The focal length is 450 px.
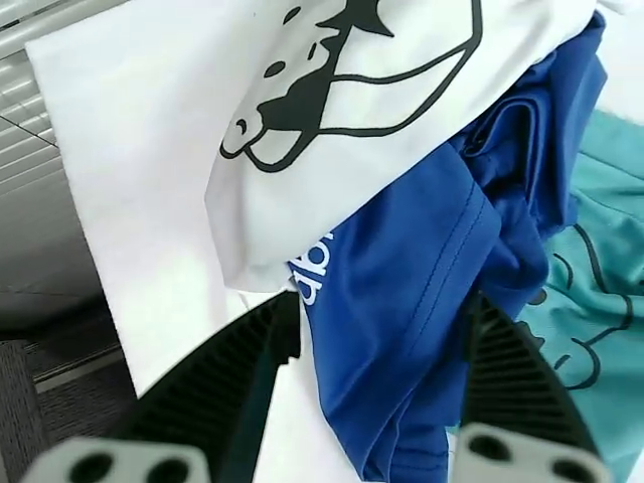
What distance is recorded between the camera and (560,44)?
188 mm

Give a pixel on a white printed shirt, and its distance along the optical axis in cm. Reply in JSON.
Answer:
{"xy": [342, 101], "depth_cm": 16.4}

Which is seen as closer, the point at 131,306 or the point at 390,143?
the point at 390,143

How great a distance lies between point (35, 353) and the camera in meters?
1.022

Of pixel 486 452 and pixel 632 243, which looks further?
pixel 632 243

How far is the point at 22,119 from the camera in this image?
1.262 feet

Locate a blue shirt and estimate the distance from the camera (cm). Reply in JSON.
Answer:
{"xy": [423, 291], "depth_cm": 19.9}

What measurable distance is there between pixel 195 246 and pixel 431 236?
0.127 metres

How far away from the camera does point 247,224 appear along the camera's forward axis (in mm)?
153

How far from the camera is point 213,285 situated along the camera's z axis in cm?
24.5

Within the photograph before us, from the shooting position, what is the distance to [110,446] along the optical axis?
74 millimetres

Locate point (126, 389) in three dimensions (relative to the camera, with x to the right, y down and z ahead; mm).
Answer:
(-427, 323, 998)

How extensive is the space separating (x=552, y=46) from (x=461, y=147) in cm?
5.3

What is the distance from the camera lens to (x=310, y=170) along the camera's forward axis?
6.25 inches

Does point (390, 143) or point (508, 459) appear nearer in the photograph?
point (508, 459)

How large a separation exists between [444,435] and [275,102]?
0.168 meters

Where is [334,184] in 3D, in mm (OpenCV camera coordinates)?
(5, -21, 165)

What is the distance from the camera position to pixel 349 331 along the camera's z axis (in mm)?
205

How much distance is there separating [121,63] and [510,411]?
27.5cm

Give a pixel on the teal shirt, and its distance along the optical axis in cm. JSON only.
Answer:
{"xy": [584, 291], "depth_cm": 21.3}
